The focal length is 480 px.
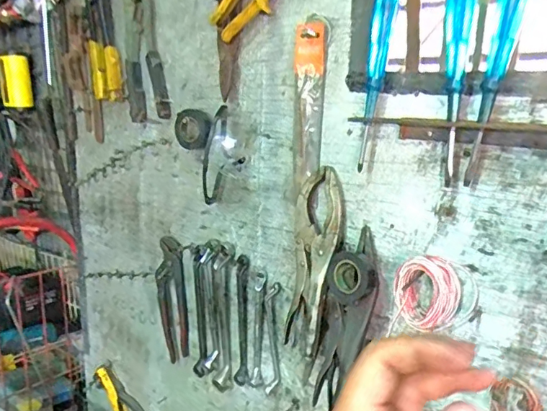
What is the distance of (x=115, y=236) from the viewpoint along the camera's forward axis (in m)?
0.96

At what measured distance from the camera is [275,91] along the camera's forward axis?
0.68m

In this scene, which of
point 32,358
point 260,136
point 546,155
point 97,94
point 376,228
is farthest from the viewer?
point 32,358

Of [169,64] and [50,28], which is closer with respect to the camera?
[169,64]

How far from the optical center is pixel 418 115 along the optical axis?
560 millimetres

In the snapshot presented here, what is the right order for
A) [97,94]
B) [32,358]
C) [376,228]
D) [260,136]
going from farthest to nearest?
[32,358]
[97,94]
[260,136]
[376,228]

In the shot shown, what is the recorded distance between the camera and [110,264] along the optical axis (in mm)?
1013

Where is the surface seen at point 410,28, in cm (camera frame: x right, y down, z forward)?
(16.3, -20.9, 60.0)

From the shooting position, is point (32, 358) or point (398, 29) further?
point (32, 358)

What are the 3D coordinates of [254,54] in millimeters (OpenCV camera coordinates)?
(-27, -206, 684)

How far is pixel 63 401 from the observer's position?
1148 millimetres

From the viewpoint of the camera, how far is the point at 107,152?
93.0cm

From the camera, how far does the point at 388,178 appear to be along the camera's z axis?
1.974 ft

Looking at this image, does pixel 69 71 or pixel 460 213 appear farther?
pixel 69 71

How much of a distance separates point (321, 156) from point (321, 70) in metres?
0.11

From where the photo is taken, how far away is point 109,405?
3.508ft

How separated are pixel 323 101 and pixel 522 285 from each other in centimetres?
32.0

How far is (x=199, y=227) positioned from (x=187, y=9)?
33.6 centimetres

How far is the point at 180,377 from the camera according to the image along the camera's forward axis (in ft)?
2.96

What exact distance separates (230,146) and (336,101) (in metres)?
0.19

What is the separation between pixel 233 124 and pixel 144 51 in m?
0.21

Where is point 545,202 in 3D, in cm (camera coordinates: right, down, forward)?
(27.9, -0.2, 50.2)

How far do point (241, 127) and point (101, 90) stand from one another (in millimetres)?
312
